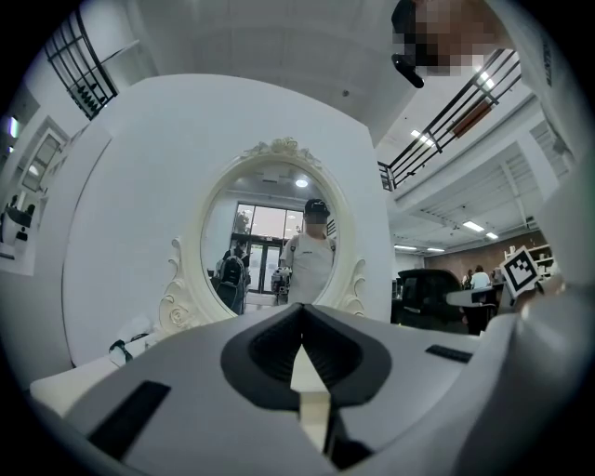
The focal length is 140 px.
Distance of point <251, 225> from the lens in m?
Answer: Around 0.459 m
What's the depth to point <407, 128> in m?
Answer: Around 3.343 m
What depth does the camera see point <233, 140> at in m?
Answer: Around 0.487 m
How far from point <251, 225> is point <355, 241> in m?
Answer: Around 0.355 m
